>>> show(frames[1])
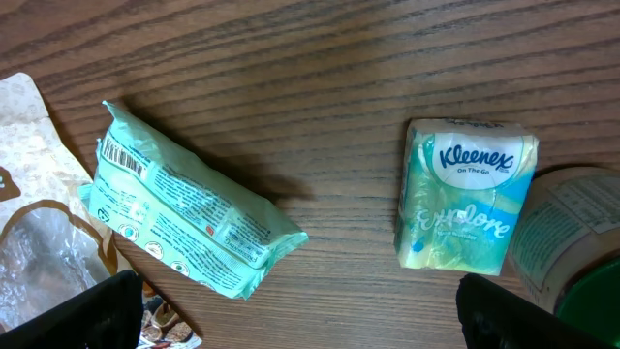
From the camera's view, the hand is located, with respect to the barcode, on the right.
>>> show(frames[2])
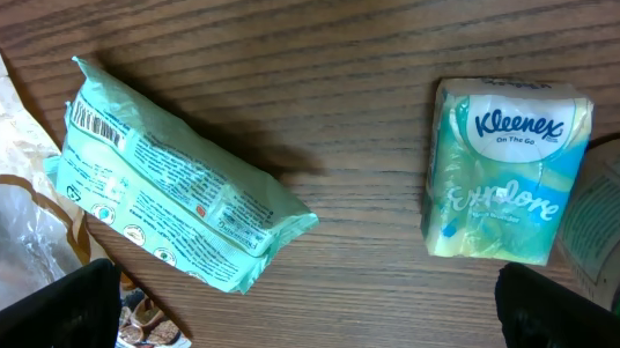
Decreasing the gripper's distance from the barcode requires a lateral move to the left.
